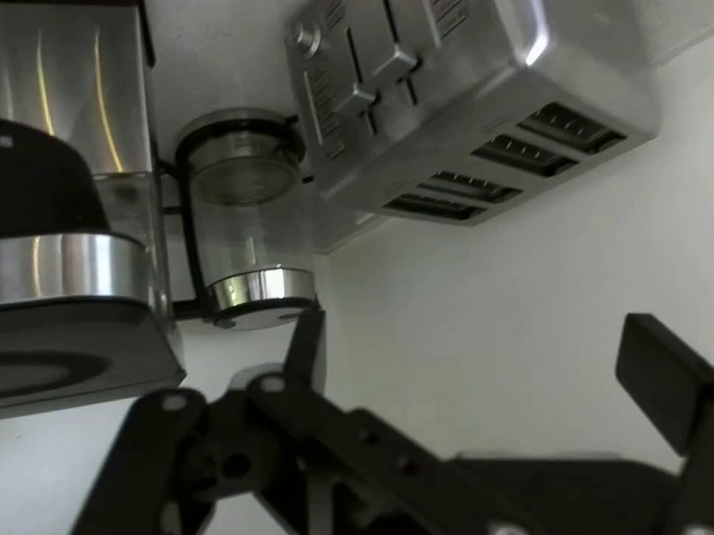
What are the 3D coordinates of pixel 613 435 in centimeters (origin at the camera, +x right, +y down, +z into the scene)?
(28.6, 18.7, 60.0)

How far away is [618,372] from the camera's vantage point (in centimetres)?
16.0

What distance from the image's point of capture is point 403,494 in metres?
0.078

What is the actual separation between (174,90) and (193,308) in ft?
0.882

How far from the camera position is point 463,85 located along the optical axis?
41.7cm

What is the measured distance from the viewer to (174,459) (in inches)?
3.61

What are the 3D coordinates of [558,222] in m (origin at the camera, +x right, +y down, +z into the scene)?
(0.251, -0.056, 0.674)

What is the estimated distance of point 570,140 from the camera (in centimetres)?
52.2

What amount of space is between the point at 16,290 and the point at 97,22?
1.105 feet

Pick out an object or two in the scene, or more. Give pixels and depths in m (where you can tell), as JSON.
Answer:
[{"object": "dark-handled glass jug", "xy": [251, 215]}, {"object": "silver toaster", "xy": [462, 111], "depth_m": 0.433}]

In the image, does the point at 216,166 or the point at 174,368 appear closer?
the point at 174,368

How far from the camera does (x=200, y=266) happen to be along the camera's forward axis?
0.698 meters

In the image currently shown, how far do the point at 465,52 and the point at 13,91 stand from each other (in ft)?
1.131

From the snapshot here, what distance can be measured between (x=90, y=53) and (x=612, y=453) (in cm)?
64.6

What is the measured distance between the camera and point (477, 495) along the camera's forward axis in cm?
7.5

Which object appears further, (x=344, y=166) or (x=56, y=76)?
(x=344, y=166)

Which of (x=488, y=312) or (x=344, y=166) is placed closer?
(x=344, y=166)

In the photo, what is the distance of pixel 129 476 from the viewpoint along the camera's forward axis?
0.288ft
